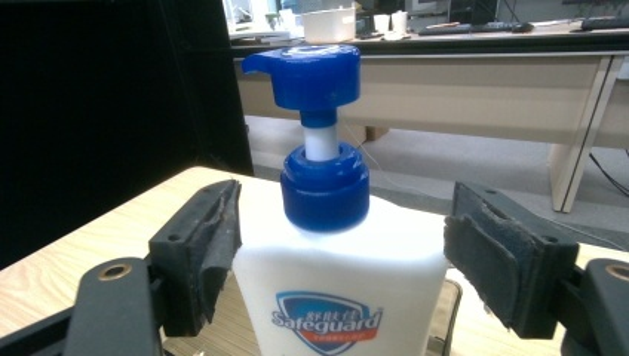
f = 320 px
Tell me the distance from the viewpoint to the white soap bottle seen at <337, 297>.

about 13.0 cm

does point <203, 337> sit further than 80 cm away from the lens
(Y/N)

N

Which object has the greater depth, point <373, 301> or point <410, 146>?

point <410, 146>

